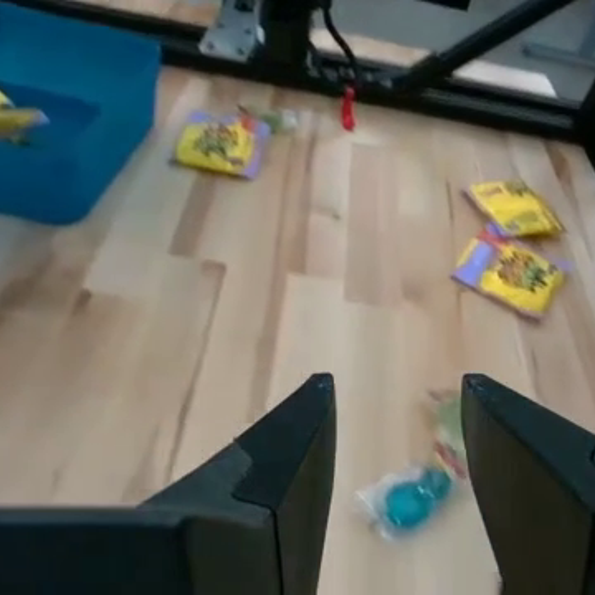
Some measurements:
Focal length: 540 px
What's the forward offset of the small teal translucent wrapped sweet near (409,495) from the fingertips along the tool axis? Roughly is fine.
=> ~5 inches
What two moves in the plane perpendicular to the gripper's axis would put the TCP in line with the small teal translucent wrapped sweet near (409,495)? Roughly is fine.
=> 1 inch to the right and 6 inches down
